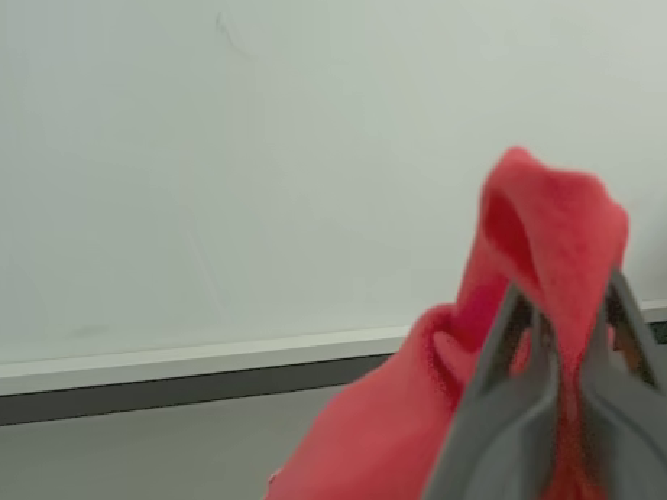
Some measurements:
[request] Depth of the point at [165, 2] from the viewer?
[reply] About 21 in.
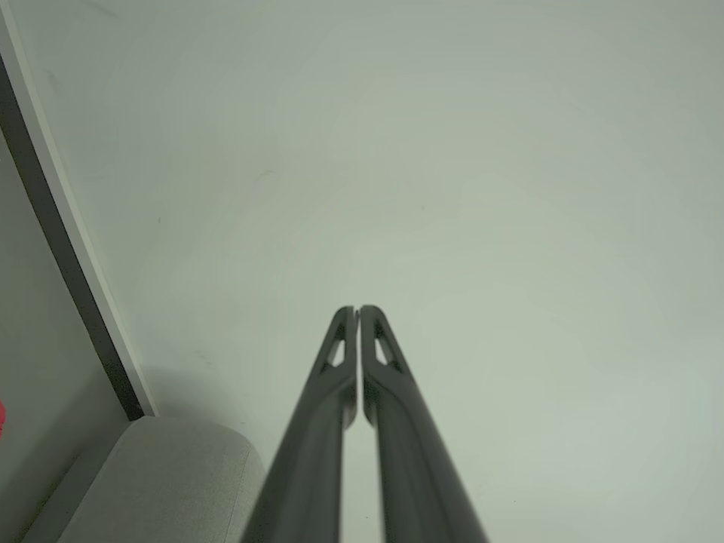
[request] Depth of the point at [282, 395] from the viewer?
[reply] About 30 in.
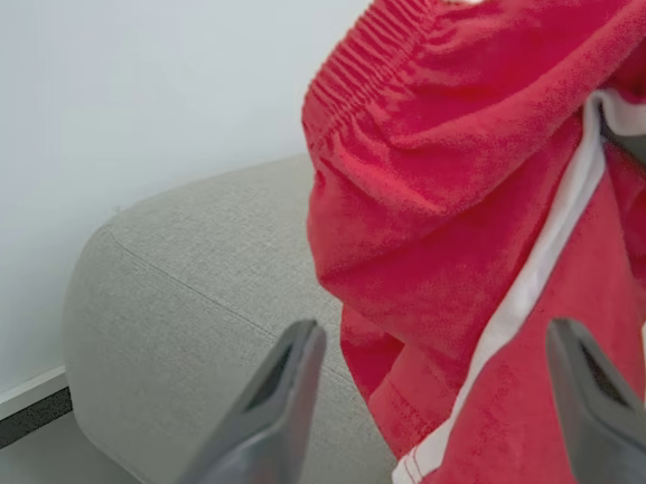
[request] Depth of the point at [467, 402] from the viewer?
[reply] About 6 in.
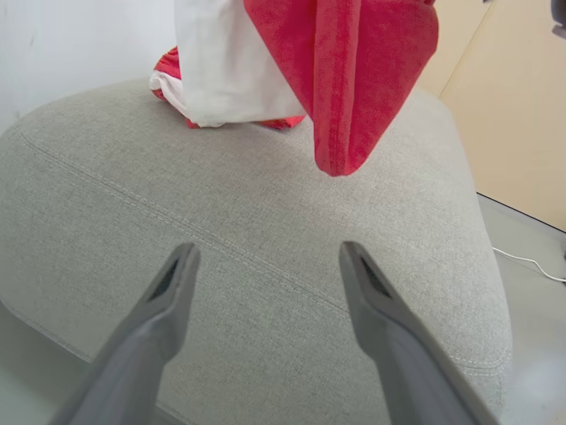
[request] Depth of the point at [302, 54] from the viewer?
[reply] About 8 in.
